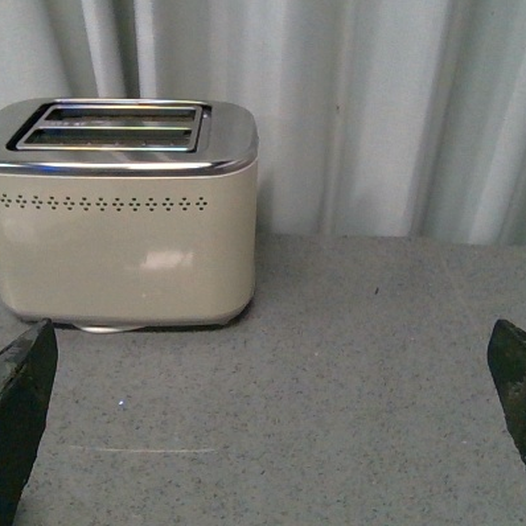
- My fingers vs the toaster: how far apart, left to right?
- 91mm left
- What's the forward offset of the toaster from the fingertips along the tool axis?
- 295mm
